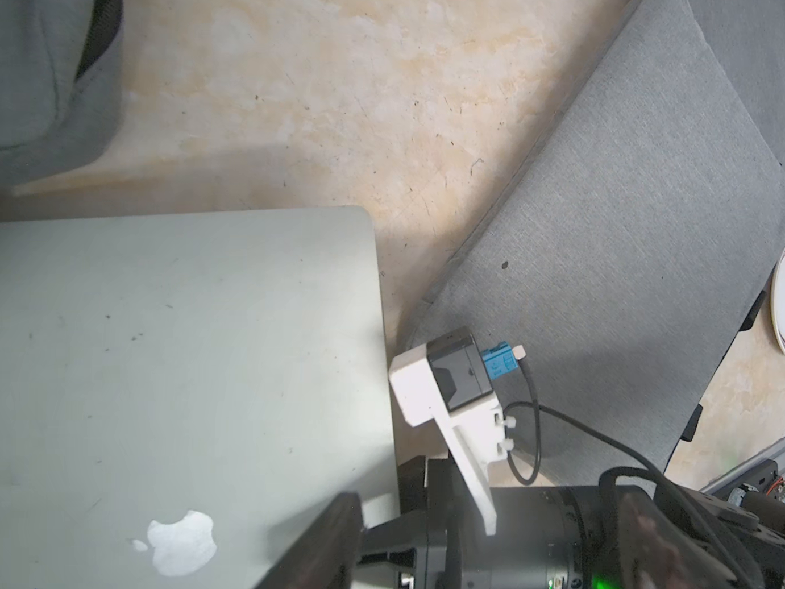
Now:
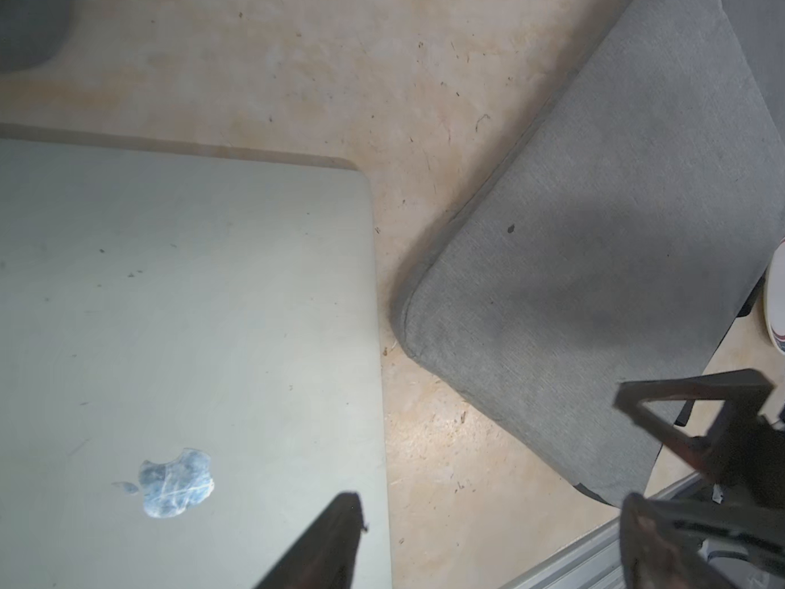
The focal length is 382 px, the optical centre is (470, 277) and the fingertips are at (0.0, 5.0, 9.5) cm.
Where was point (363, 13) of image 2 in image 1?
[363, 82]
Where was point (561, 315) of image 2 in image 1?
[557, 341]
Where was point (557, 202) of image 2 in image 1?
[548, 236]
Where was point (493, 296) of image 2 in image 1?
[491, 328]
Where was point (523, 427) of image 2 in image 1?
[526, 449]
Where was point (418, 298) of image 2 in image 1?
[420, 335]
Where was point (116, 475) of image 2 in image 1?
[128, 531]
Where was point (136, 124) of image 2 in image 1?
[170, 202]
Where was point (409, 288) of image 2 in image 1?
[412, 326]
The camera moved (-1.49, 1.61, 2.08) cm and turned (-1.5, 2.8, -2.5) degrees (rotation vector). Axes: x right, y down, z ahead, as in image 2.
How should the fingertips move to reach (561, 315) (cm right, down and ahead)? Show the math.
Same point in image 1: (557, 341)
Lens distortion: small
Without the rotation = (557, 341) rotated by (1.5, -2.8, 2.5) degrees = (535, 333)
Shift in x = 535 - 561 = -26 px
Pixels from centre = 535 - 470 = 65 px
Depth = (focal length × move right - pixels from centre × move ahead) / shift = (382 × (-1.49) - 65 × 2.08) / (-26) = (-569.18 - 135.2) / (-26) = -704.38 / (-26) = 27.1 cm
Right of the camera ≈ 6.4 cm
Down from the camera ≈ 2.5 cm
Offset = (right, down, depth) - fingertips = (6.4, 2.5, 27.1) - (0.0, 5.0, 9.5) = (6.4, -2.5, 17.6) cm
Is that point where the fingertips would close? no
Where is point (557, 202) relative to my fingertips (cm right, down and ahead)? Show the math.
Same point in image 1: (548, 236)
Lens distortion: small
Without the rotation = (548, 236) rotated by (1.5, -2.8, 2.5) degrees = (531, 229)
Shift in y = 229 - 202 = 27 px
Pixels from centre = 229 - 277 = -48 px
Depth = (focal length × move down - pixels from centre × move ahead) / shift = (382 × 1.61 - (-48) × 2.08) / 27 = (615.02 - (-99.84)) / 27 = 714.86 / 27 = 26.5 cm
Right of the camera ≈ 6.0 cm
Down from the camera ≈ -4.9 cm
Offset = (right, down, depth) - fingertips = (6.0, -4.9, 26.5) - (0.0, 5.0, 9.5) = (6.0, -9.9, 17.0) cm
Is that point where the fingertips would close? no
